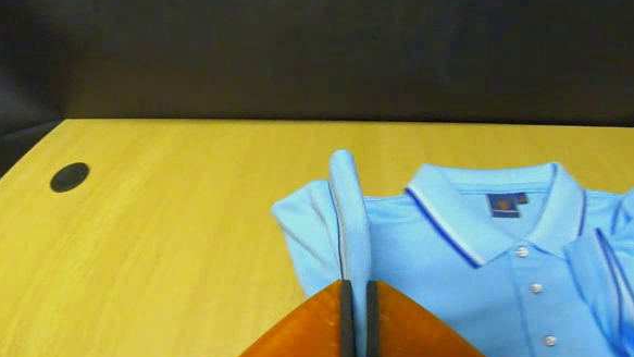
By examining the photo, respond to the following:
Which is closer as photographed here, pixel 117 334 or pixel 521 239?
pixel 117 334

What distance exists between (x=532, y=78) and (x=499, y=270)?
24.5cm

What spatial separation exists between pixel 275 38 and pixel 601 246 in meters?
0.340

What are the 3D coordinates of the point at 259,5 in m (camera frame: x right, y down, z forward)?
(-0.058, -0.176, 0.279)

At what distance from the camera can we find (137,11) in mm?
283

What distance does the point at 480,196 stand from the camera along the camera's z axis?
0.833 feet

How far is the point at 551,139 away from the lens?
31.9 centimetres

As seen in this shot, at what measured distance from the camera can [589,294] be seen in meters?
0.165

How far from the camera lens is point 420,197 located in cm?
25.3

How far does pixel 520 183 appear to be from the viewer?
0.257 metres

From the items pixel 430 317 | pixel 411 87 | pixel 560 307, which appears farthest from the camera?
pixel 411 87

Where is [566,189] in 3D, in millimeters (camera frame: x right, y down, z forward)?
(202, 16, 232)

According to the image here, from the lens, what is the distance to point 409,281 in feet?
0.669

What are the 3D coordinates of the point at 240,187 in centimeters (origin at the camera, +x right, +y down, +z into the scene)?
(-6.5, 1.0, 29.4)

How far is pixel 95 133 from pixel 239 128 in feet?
0.680

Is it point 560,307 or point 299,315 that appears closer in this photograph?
point 299,315

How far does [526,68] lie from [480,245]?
22.8 centimetres

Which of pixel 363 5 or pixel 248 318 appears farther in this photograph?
pixel 363 5

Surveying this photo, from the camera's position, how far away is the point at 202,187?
0.972 feet

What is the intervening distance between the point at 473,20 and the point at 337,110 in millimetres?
175

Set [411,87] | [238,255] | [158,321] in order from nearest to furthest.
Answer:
[158,321] → [238,255] → [411,87]

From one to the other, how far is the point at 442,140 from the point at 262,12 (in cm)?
22.6

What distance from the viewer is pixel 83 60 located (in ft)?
1.070
